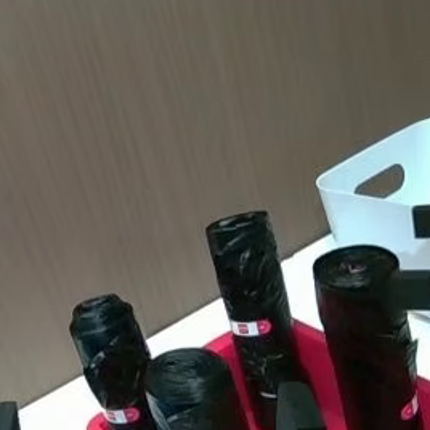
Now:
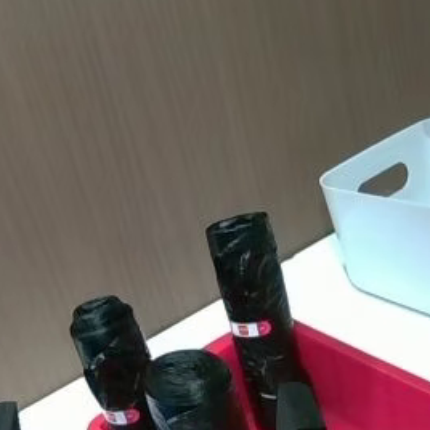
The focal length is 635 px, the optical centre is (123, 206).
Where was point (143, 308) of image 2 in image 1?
[143, 307]
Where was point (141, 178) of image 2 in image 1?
[141, 178]
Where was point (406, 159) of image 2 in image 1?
[403, 161]
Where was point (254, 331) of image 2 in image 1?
[254, 330]
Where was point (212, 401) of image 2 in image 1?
[212, 400]
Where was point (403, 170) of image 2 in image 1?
[400, 172]
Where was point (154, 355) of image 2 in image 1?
[154, 354]
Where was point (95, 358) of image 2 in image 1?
[95, 357]
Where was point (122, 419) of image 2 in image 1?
[122, 418]
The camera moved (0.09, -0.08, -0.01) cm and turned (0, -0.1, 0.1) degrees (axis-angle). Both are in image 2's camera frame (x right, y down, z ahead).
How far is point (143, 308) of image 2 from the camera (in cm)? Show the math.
Match in image 1: (143, 307)
Lens distortion: small
With the camera's turn undone = (143, 307) rotated by (0, 0.1, -0.1) degrees = (144, 307)
Disparity in x = 144 - 143 = 1 px, too small to triangulate
Estimated depth ≈ 64.7 cm
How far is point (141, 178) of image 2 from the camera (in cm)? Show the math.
Match in image 1: (141, 178)
Lens distortion: small
With the camera's turn undone = (141, 178) rotated by (0, 0.1, -0.1) degrees = (142, 178)
Disparity in x = 142 - 141 = 1 px, too small to triangulate
Estimated depth ≈ 61.8 cm
